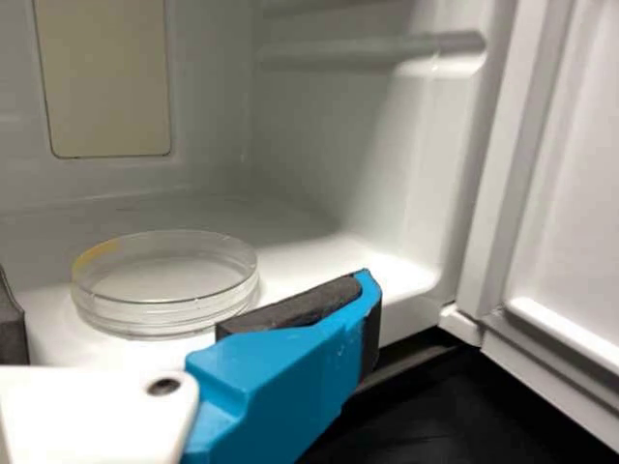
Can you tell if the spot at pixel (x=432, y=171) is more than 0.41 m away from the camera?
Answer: No
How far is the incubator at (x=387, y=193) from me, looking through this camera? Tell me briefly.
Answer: Approximately 0.298 m.
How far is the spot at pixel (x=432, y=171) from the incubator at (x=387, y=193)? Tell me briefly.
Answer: 0.042 m or so.
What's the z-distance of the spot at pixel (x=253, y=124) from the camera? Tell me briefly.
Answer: 0.452 m, roughly.
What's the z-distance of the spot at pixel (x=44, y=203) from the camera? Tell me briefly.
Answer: Roughly 0.388 m.
